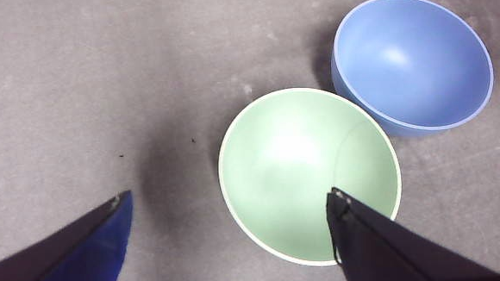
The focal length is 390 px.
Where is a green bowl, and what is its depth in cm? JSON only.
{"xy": [299, 141], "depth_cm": 39.5}
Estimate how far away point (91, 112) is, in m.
0.42
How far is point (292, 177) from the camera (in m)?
0.39
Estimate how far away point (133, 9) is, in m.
0.49
